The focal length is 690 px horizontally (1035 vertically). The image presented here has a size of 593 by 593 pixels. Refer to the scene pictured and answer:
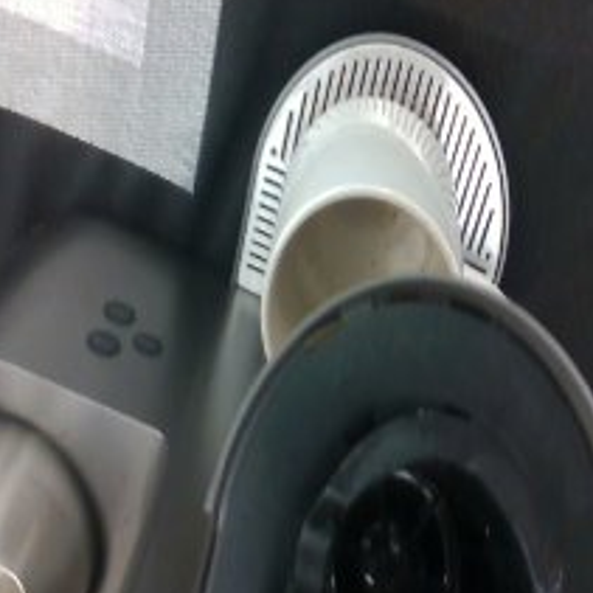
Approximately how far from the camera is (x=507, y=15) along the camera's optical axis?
0.378m

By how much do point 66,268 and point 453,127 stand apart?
0.219 m

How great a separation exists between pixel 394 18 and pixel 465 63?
4.3cm

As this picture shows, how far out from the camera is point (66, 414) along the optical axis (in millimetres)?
329

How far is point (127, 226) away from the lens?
1.426ft

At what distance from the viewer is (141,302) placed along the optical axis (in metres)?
0.386

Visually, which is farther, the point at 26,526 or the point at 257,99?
the point at 257,99

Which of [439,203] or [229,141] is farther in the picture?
[229,141]

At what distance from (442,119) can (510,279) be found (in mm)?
89

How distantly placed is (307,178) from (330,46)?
62 millimetres

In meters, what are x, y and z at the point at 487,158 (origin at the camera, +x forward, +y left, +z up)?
(0.380, -0.106, 0.051)

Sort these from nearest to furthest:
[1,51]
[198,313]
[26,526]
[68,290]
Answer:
[26,526] → [68,290] → [198,313] → [1,51]

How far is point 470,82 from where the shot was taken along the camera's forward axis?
0.391 m

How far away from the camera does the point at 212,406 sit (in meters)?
0.349

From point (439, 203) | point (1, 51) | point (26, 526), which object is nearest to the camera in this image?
point (26, 526)

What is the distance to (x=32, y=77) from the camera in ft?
1.398

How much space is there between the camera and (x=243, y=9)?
39.5cm

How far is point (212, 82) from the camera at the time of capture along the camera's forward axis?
0.410 meters

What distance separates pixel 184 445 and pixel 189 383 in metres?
0.033

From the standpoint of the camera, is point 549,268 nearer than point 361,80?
No

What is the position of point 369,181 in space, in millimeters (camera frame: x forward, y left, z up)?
(306, -33, 34)

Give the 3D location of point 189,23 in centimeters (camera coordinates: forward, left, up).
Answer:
(40.3, 6.2, 10.5)

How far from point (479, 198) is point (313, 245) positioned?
9.5cm
